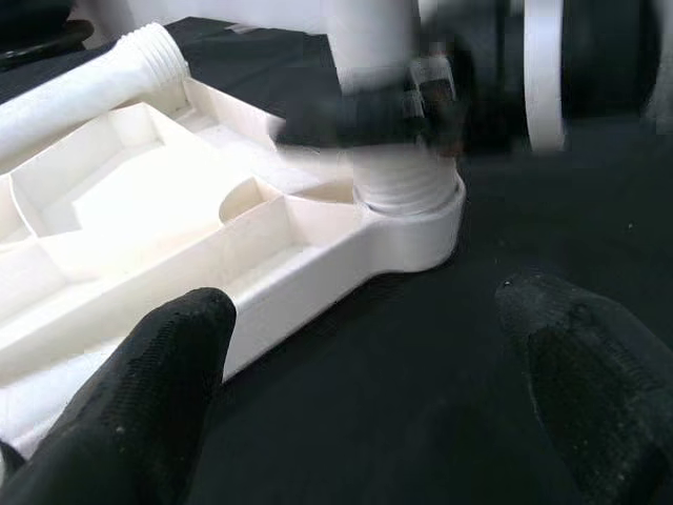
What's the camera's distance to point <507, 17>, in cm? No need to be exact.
13 centimetres.

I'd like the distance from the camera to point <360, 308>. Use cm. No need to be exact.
20 centimetres.

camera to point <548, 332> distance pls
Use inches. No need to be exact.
3 inches.

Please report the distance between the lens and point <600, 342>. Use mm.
65 millimetres.

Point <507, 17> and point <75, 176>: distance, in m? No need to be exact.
0.31 metres.

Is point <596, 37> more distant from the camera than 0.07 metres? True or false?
True.

